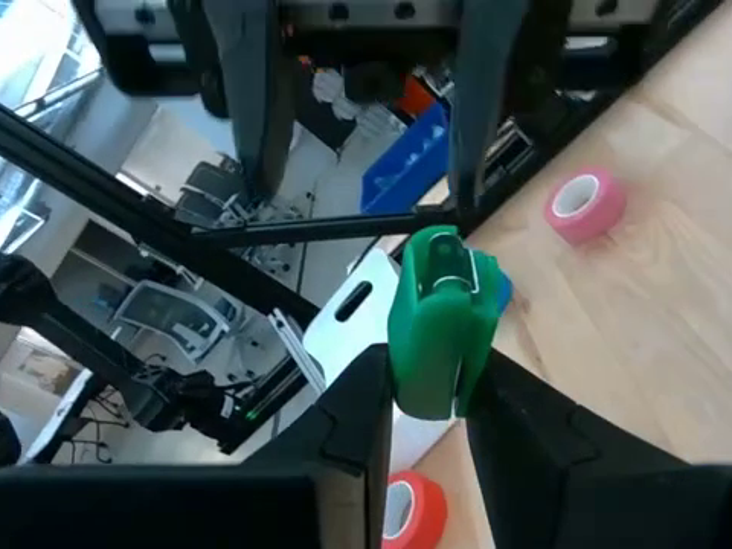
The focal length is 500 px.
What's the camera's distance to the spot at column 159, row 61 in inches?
7.0 inches
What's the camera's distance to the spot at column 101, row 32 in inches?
6.2 inches
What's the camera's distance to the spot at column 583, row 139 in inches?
19.0 inches
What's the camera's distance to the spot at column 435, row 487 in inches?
14.6 inches
